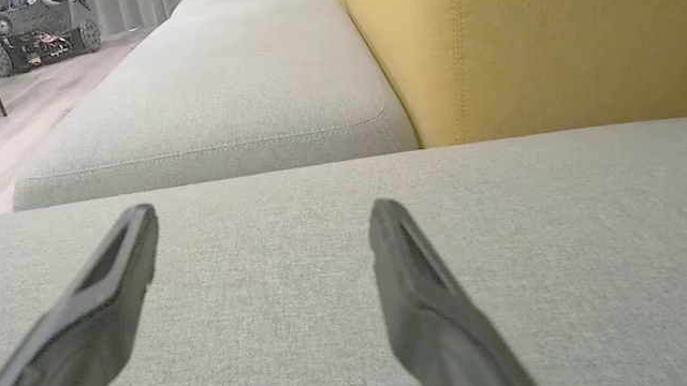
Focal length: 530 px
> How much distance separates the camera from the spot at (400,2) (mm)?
726 mm.
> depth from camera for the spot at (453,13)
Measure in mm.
580 mm.
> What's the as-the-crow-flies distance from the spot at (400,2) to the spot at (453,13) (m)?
0.165 m.
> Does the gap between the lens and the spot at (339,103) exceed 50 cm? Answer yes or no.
Yes.
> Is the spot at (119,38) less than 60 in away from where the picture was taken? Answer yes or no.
No.
